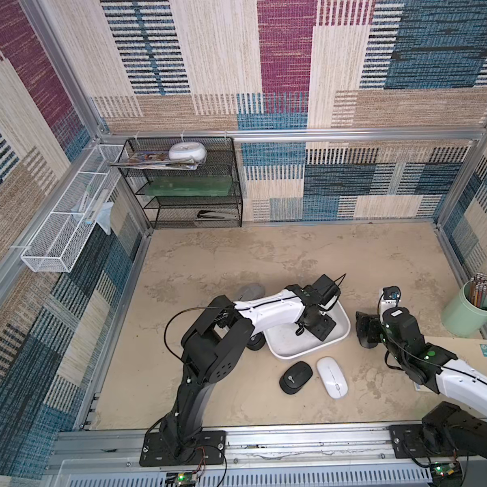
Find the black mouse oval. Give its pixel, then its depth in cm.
(294, 377), 83.5 cm
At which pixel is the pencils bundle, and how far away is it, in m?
(479, 288), 0.830 m
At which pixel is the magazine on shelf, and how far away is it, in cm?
(154, 158), 93.6 cm
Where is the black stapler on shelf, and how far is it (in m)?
(202, 213), 1.125 m
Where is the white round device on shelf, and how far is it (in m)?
(183, 151), 0.903 m
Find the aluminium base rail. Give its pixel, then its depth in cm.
(398, 455), 73.0 cm
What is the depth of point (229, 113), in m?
0.914
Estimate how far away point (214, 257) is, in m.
1.127
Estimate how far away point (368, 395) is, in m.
0.829
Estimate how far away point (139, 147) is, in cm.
95.4
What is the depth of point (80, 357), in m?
0.858
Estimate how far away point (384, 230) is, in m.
1.210
